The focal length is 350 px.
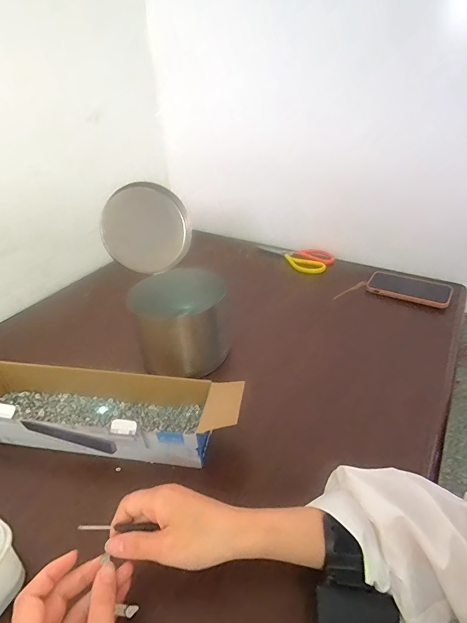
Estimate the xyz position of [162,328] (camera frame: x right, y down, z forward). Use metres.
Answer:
(-0.104, 0.024, 0.517)

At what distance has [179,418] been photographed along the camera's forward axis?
1.613ft

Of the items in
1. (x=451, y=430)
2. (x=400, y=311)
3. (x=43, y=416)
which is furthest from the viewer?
(x=451, y=430)

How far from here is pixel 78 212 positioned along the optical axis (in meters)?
0.843

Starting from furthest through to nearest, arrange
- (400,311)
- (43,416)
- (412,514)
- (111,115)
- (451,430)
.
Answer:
(451,430) > (111,115) > (400,311) > (43,416) > (412,514)

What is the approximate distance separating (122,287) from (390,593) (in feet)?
2.168

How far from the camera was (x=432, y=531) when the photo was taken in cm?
29.9

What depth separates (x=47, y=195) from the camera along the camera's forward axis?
2.580ft

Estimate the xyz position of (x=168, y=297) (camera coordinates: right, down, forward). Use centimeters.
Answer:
(-11.6, -2.4, 62.4)

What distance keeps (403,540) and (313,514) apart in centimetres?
7.4

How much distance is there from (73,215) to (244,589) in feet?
2.632

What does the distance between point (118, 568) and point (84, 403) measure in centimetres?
25.5

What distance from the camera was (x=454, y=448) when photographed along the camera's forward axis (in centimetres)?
132.8

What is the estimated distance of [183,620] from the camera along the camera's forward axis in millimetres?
328

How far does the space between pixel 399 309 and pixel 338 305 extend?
0.122 meters

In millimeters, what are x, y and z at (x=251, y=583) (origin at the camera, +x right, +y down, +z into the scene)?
(18, 273, 354)

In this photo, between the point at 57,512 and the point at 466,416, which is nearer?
the point at 57,512

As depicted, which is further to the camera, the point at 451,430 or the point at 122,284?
the point at 451,430

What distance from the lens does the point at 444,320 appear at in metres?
0.650

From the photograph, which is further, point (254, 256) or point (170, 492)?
point (254, 256)

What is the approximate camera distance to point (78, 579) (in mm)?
298

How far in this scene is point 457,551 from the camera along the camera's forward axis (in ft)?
0.953

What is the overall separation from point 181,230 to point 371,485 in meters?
0.490
